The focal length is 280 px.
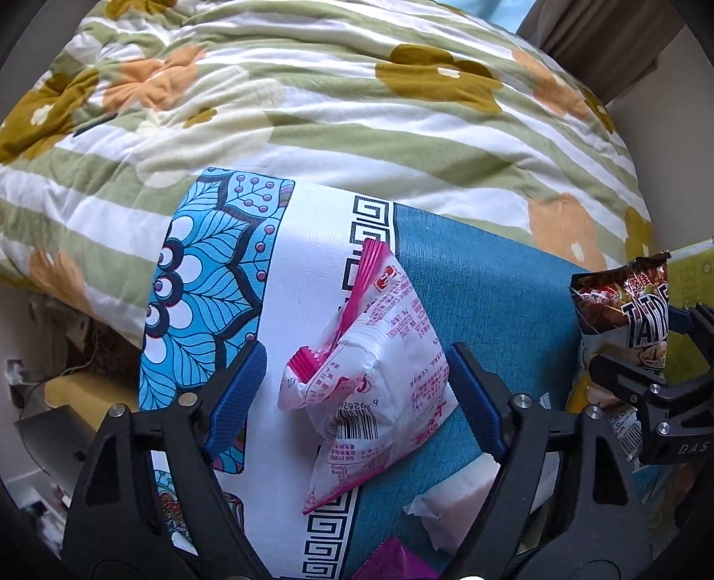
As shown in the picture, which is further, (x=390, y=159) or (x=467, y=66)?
(x=467, y=66)

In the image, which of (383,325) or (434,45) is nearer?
(383,325)

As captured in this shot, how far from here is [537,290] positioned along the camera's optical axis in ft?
0.564

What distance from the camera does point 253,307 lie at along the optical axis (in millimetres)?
139

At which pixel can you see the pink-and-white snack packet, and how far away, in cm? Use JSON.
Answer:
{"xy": [375, 384], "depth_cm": 8.2}

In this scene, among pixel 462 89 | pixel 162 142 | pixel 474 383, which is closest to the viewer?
pixel 474 383

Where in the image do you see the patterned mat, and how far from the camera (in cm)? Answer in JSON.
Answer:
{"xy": [482, 286], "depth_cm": 16.5}

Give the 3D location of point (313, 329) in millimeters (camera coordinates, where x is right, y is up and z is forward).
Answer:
(-22, -29, 142)

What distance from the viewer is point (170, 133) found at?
0.361 m

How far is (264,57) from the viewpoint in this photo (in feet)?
1.330

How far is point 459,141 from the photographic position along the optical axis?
0.397 m

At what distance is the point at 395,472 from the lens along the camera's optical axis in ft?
0.421

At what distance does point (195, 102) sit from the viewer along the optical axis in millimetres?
377

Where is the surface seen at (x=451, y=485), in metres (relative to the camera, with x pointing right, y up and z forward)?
(0.057, -0.124, 0.119)

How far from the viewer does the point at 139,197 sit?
13.38 inches

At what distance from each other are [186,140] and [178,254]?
14.28 inches

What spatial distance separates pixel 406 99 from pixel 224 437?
525 mm

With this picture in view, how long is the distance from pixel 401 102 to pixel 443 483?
0.520 meters

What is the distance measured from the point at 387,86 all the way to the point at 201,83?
36.8cm
